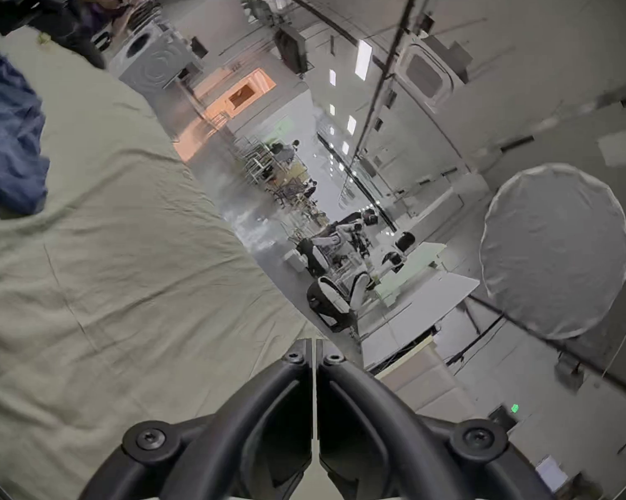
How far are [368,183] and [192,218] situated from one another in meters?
6.400

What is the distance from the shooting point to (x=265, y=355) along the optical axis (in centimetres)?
63.3

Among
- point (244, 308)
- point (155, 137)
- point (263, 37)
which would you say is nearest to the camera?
point (244, 308)

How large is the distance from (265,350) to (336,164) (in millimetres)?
6617

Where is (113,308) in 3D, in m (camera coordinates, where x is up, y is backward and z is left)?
(-0.096, -0.281, 0.316)

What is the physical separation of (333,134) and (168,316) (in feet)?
23.312

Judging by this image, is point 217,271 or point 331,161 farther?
point 331,161

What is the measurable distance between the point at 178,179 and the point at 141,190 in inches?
12.13

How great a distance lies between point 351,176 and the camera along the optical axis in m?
6.503

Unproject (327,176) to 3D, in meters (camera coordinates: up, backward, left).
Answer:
(2.147, -6.659, -0.417)

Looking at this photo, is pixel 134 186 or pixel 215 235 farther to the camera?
pixel 215 235

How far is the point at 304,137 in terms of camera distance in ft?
21.259

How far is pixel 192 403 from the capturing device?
1.016ft

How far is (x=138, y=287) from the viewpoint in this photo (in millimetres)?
361

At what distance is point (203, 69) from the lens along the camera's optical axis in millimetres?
2029

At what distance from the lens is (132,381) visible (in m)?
0.239

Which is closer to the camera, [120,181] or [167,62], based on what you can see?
[120,181]

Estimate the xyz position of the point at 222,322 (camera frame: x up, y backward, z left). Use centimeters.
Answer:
(-18.5, -55.7, 23.0)

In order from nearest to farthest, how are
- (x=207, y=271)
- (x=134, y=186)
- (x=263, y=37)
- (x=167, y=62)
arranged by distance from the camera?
(x=134, y=186) → (x=207, y=271) → (x=167, y=62) → (x=263, y=37)

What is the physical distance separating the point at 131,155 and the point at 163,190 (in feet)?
0.521

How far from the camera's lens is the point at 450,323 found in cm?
241.4

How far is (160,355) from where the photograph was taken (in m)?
0.319

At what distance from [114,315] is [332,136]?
7.187 m
